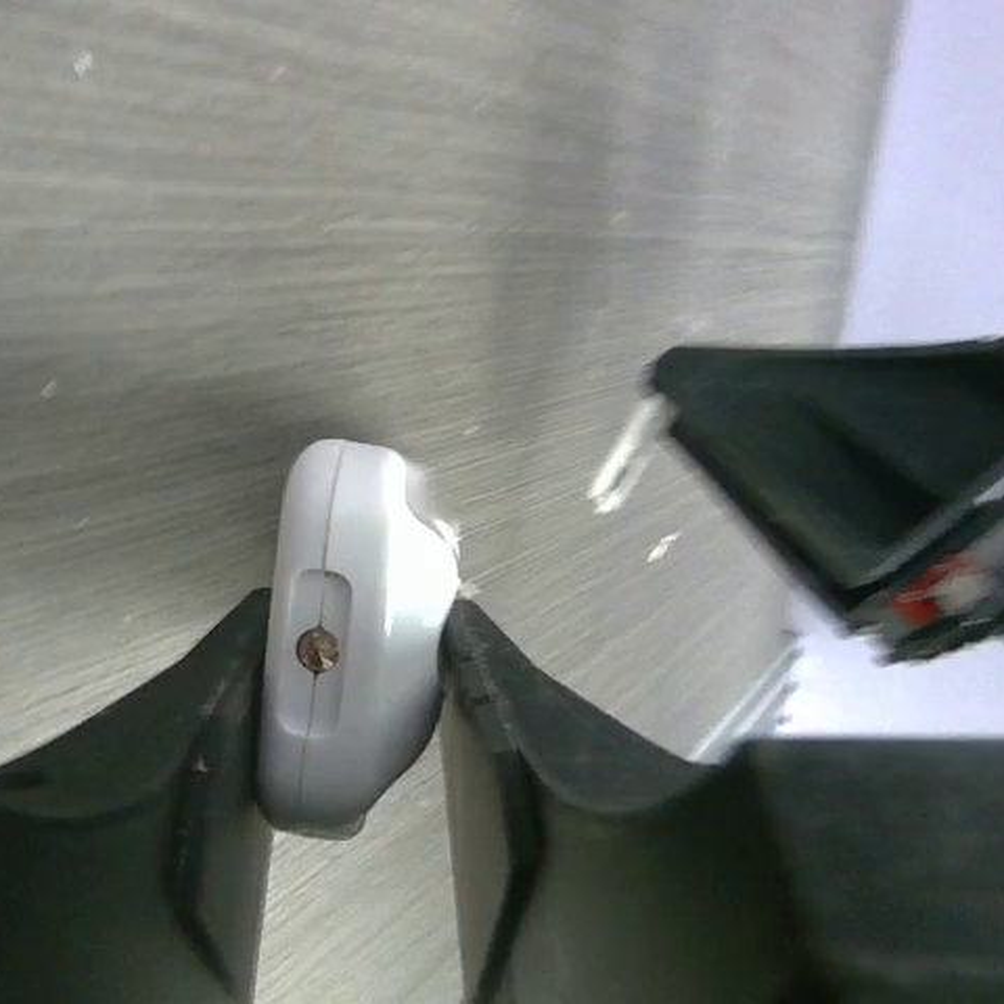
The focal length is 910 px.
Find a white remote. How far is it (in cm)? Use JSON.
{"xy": [346, 607], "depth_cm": 12.0}
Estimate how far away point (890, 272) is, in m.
0.596
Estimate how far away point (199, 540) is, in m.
0.189
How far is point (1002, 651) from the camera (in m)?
0.619
